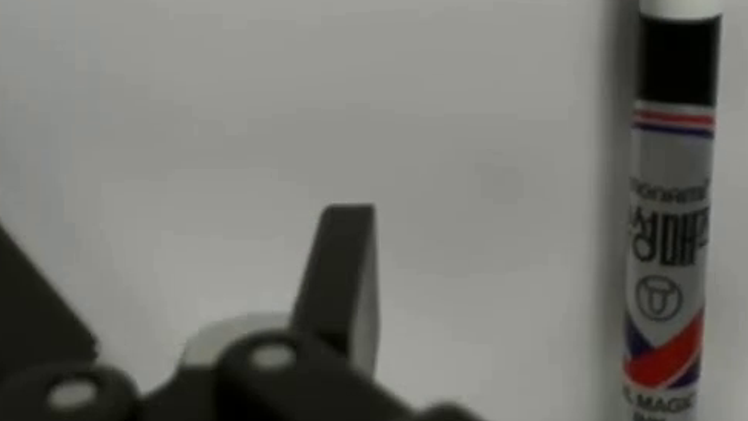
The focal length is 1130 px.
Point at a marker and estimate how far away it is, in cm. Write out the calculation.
Pixel: (670, 205)
Edges: (631, 173), (709, 177)
Span in the image = sqrt((709 - 631)^2 + (177 - 173)^2) = 78 px
Actual span: about 1.4 cm
Distance = focal length * actual span / span in the image = 1130 * 1.4 / 78 = 20.3 cm
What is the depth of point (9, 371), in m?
0.218
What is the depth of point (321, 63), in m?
0.221
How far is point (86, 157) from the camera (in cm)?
23.2
